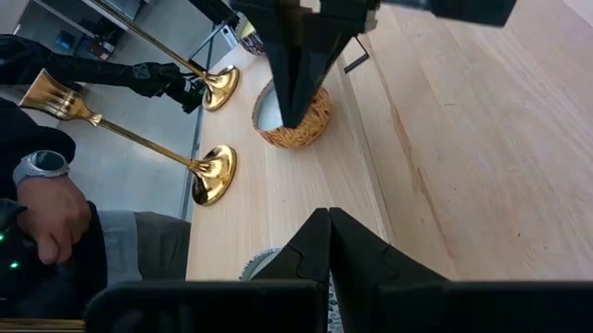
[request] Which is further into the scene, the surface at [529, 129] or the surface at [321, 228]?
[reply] The surface at [529, 129]
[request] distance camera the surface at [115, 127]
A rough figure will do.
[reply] 10 inches
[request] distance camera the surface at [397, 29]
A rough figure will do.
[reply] 17 inches
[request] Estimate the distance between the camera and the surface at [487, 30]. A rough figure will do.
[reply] 14 inches
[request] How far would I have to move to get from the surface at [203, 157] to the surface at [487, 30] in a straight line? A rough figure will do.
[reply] 14 inches
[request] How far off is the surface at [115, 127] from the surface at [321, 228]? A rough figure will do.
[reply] 9 inches
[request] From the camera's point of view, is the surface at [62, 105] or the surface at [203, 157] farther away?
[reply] The surface at [203, 157]
